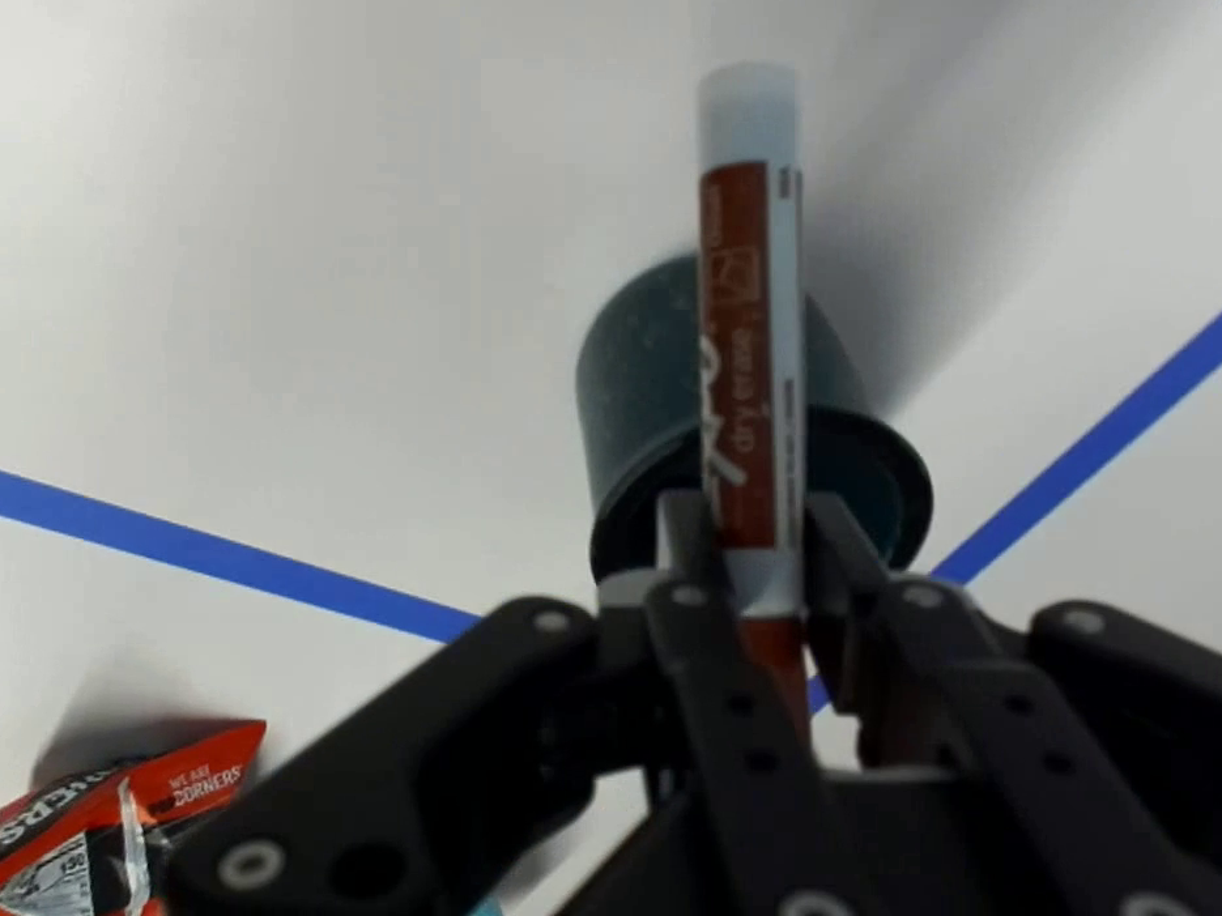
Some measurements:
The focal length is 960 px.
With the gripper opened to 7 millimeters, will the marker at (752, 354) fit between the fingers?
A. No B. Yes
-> A.
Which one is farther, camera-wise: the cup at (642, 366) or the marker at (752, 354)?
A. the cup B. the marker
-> A.
